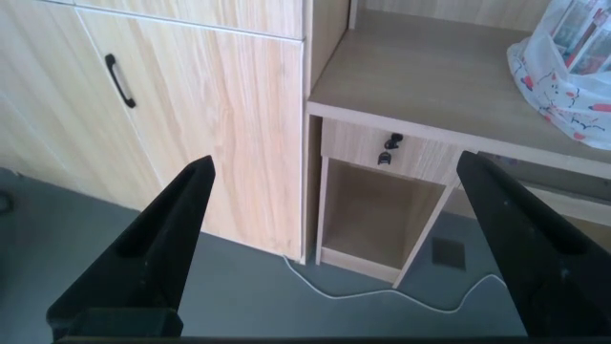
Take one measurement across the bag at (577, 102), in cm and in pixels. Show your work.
Physical span: about 23.2 cm
Endpoints: (535, 30), (604, 148)
Apparent span = sqrt((604 - 535)^2 + (148 - 30)^2) = 137 px
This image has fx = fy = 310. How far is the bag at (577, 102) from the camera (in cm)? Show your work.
Distance = focal length * physical span / apparent span = 310 * 23.2 / 137 = 52.5 cm
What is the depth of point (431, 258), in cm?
106.2
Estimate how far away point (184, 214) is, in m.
0.102
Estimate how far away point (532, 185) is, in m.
0.571
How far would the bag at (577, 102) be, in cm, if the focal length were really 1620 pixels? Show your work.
Distance = focal length * physical span / apparent span = 1620 * 23.2 / 137 = 274.3 cm
